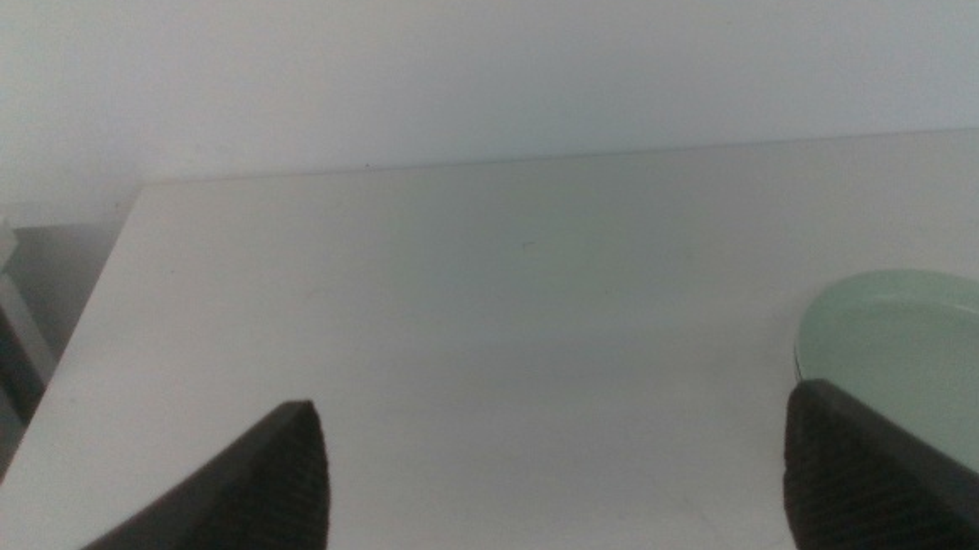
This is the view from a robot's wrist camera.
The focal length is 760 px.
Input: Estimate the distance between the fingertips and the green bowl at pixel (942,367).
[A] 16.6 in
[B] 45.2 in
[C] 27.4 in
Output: [A] 16.6 in
